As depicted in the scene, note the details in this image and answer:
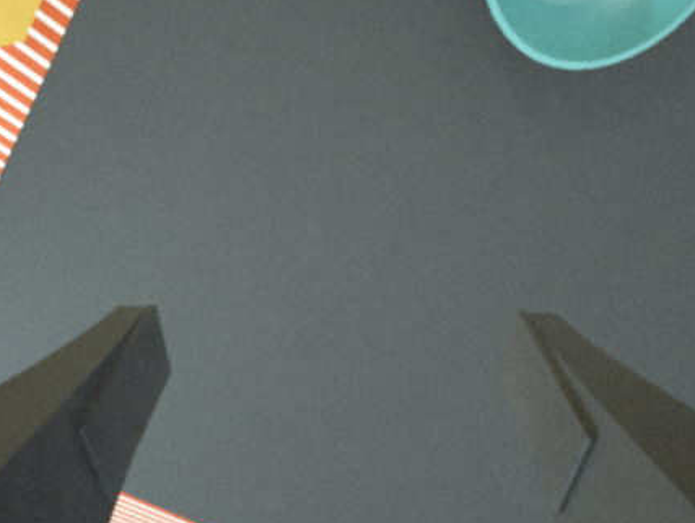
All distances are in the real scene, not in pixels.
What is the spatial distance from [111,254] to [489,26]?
11.00 inches

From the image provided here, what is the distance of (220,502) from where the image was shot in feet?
1.57

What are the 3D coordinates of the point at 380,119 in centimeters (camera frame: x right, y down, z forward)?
(1.9, -8.3, 27.0)

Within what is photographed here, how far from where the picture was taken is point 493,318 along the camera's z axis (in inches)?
13.73

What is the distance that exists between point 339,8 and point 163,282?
0.22 metres

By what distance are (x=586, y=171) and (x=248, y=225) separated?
21.9cm

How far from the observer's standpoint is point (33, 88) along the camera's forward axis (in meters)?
0.98

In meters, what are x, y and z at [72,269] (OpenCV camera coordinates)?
(-0.200, 0.006, 0.323)

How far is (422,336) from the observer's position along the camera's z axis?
0.36m

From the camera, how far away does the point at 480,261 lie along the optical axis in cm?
32.2

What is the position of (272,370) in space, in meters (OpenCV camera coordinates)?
(-0.063, 0.091, 0.377)

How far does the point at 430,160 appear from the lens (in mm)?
283

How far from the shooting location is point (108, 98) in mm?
262

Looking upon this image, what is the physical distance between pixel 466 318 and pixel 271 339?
15.3 cm

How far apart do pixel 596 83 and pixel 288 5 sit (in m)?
0.17

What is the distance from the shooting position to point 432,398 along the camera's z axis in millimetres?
395

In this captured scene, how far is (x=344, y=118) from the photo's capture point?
26.9 cm
